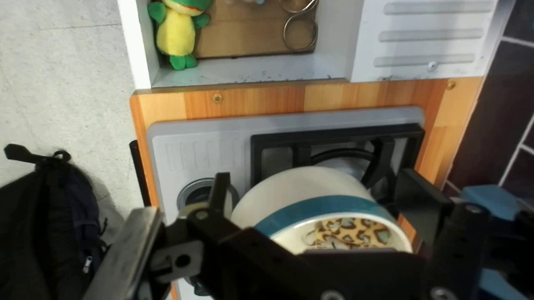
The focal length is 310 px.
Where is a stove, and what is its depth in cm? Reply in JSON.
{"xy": [362, 142], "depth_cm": 23.5}
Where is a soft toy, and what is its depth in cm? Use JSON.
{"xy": [178, 17], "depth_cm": 22.9}
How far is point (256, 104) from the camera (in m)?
0.23
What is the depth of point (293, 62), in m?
0.27
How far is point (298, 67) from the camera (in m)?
0.26
